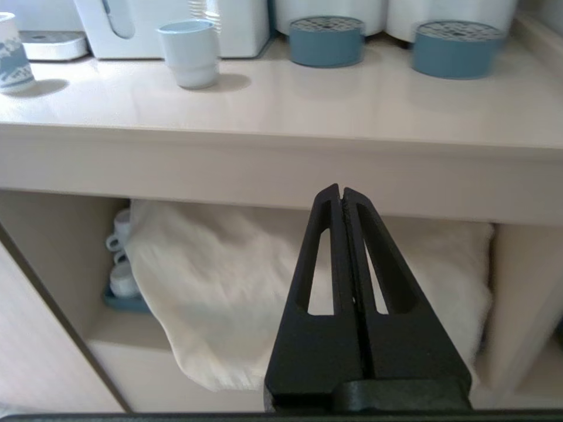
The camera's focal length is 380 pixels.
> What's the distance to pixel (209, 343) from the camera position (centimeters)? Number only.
78.9
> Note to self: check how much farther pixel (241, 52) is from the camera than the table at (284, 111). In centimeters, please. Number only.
16.5
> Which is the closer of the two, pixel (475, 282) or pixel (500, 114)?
pixel (500, 114)
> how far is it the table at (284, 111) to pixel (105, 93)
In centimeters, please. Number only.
26.7
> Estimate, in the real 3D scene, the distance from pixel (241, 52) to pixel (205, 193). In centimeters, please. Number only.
27.8
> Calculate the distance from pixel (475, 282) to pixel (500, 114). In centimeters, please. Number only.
35.5
